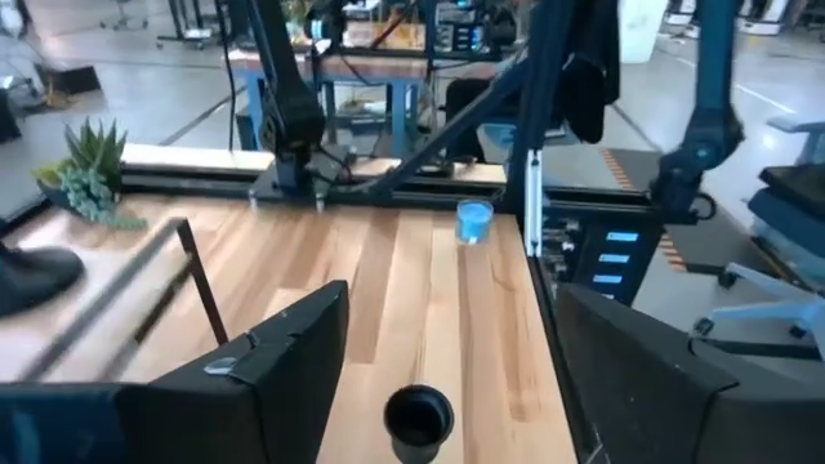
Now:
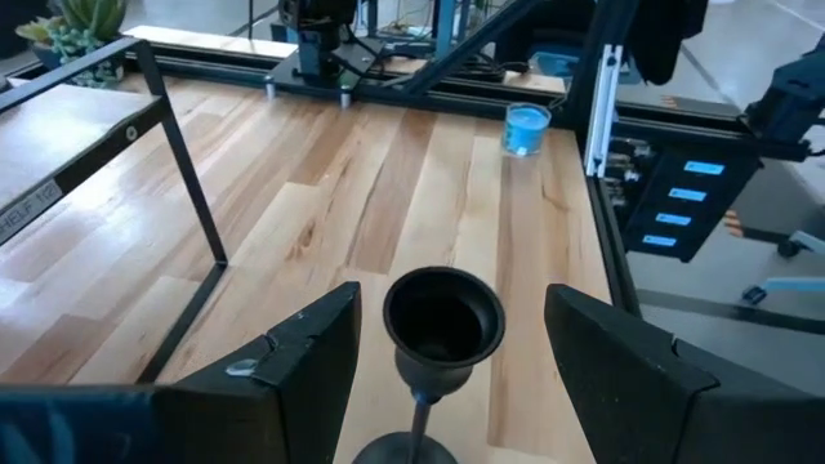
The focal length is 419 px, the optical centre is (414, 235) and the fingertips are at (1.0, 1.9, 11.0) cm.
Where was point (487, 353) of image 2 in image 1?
[445, 437]
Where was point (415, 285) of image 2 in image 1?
[401, 399]
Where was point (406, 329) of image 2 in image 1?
[396, 425]
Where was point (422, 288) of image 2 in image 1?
[405, 400]
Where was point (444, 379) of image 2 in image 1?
[421, 457]
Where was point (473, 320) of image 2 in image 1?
[438, 418]
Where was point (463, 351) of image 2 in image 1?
[433, 436]
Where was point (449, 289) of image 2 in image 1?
[422, 400]
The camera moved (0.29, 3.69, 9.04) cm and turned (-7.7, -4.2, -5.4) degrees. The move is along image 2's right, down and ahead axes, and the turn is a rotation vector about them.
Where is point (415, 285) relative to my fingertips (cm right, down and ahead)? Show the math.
Match in image 1: (401, 399)
Lens distortion: small
Without the rotation = (401, 399) rotated by (7.7, 4.2, 5.4) degrees = (419, 336)
Parallax in y = 336 − 285 = 51 px
Pixels from centre = 336 − 235 = 101 px
Depth = (focal length × move down − pixels from centre × move ahead) / parallax = (419 × 3.69 − 101 × 9.04) / 51 = (1546.11 − 913.04) / 51 = 633.07 / 51 = 12.4 cm
Right of the camera = (x − centre x) × depth / focal length = (415 − 414) × 12.4 / 419 = 0.0 cm
Down from the camera = (y − centre y) × depth / focal length = (285 − 235) × 12.4 / 419 = 1.5 cm
From the fingertips = (right, down, depth) − fingertips = (0.0, 1.5, 12.4) − (1.0, 1.9, 11.0) = (-1.0, -0.4, 1.4) cm
If I closed now, would that point be between the fingertips? no
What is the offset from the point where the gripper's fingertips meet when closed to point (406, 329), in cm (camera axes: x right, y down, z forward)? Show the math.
Match in image 1: (396, 425)
Lens distortion: small, but there's too little parallax to triangulate reliably
Depth by eye ≈ 11.7 cm
Right of the camera = (x − centre x) × depth / focal length = (406 − 414) × 11.7 / 419 = -0.2 cm
Down from the camera = (y − centre y) × depth / focal length = (329 − 235) × 11.7 / 419 = 2.6 cm
From the fingertips = (right, down, depth) − fingertips = (-0.2, 2.6, 11.7) − (1.0, 1.9, 11.0) = (-1.2, 0.7, 0.7) cm
If I closed now, would that point be between the fingertips? yes
